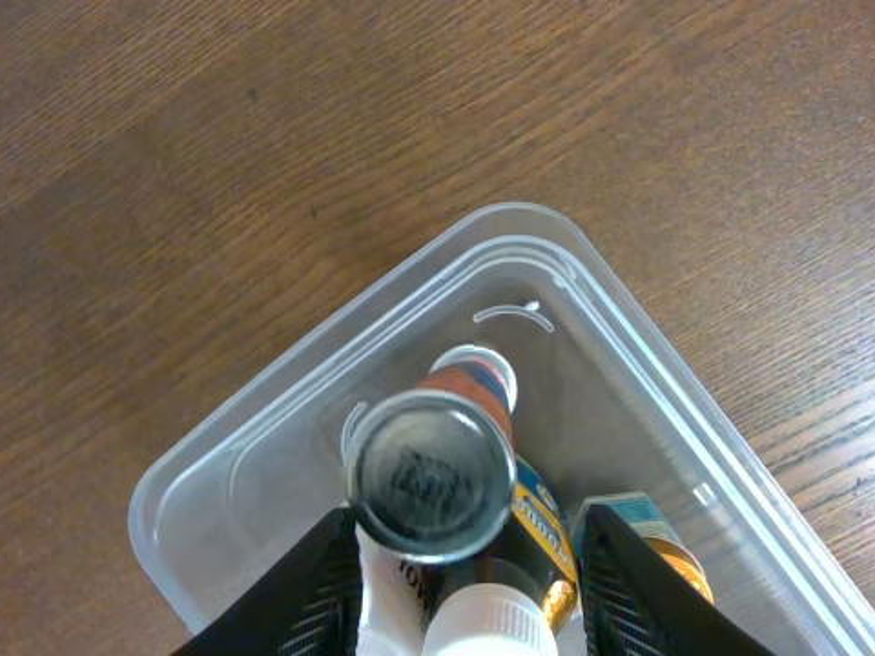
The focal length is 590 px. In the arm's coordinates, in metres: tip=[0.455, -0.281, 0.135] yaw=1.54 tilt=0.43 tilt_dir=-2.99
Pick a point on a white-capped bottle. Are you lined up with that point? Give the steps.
White-capped bottle: at (483, 627)
Going straight down, the gripper lands at: (469, 538)
Offset right in the picture ≈ 0.001 m
Offset up in the picture ≈ -0.027 m
Picture right, in the arm's axes = (cos(yaw), sin(yaw)) = (cos(1.54), sin(1.54)) = (0.031, 1.000)
Picture up, in the arm's axes = (-sin(yaw), cos(yaw)) = (-1.000, 0.031)
Move = offset right × picture right + offset up × picture up = 0.001 × (0.031, 1.000) + (-0.027) × (-1.000, 0.031) = (0.027, 0.000) m
Goal = tip + move = (0.455, -0.281) + (0.027, 0.000) = (0.482, -0.281) m
Distance to move = √(0.027² + 0.000²) = 0.027 m
Lined up (within 0.02 m)? 0.027 ≥ 0.02, so no
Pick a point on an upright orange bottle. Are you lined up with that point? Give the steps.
Upright orange bottle: at (431, 478)
Going straight down, the gripper lands at: (469, 538)
Offset right in the picture ≈ -0.005 m
Offset up in the picture ≈ 0.012 m
Picture right, in the arm's axes = (cos(yaw), sin(yaw)) = (cos(1.54), sin(1.54)) = (0.031, 1.000)
Picture up, in the arm's axes = (-sin(yaw), cos(yaw)) = (-1.000, 0.031)
Move = offset right × picture right + offset up × picture up = -0.005 × (0.031, 1.000) + 0.012 × (-1.000, 0.031) = (-0.012, -0.005) m
Goal = tip + move = (0.455, -0.281) + (-0.012, -0.005) = (0.443, -0.286) m
Distance to move = √((-0.012)² + (-0.005)²) = 0.013 m
Lined up (within 0.02 m)? 0.013 < 0.02, so yes
